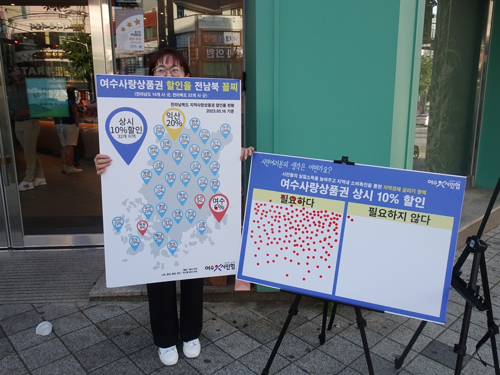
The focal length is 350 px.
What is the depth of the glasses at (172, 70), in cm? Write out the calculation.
Edge pixels: (152, 71), (183, 71)
Physical size ≈ 14.3 cm
Size in pixels = 183 - 152 = 31 px
Depth = focal length × physical size / size in pixels = 350 × 14.3 / 31 = 161.5 cm
